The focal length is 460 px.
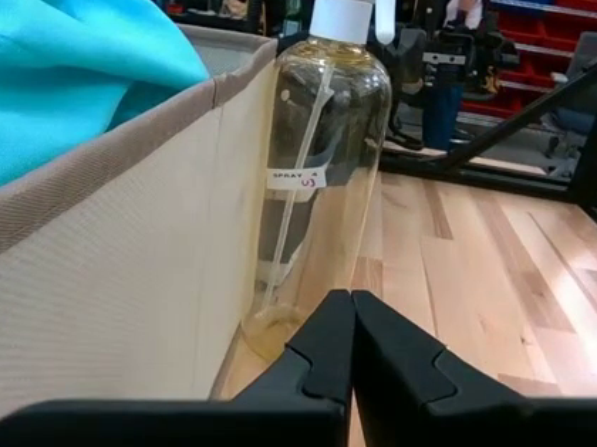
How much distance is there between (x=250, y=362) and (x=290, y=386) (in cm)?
26.2

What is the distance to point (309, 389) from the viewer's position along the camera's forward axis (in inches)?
2.41

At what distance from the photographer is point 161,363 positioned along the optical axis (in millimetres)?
180

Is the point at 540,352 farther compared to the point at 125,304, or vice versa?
the point at 540,352

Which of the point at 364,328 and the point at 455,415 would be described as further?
the point at 364,328

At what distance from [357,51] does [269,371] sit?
22.7 centimetres

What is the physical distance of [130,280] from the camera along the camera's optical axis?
138 millimetres

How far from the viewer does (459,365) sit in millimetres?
68

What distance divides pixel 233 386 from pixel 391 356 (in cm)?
24.2

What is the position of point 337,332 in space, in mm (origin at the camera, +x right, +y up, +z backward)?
(7, -19, -80)

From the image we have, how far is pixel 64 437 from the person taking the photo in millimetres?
35

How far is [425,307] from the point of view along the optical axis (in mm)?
386

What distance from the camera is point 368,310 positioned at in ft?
0.301

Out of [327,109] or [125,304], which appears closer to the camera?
[125,304]

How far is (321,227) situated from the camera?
0.959 feet

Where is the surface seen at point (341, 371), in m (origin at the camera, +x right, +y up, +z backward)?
(0.006, -0.022, -0.067)

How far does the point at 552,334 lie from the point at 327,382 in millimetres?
387

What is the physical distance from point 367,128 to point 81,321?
0.196 metres

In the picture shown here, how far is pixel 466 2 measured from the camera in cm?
52.8

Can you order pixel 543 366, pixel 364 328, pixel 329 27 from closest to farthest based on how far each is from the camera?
pixel 364 328, pixel 329 27, pixel 543 366

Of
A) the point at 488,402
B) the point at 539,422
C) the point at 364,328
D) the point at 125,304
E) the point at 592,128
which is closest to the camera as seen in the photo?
the point at 539,422

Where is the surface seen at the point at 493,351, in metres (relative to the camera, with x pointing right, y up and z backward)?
(0.153, -0.101, -0.354)

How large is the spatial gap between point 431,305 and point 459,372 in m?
0.341
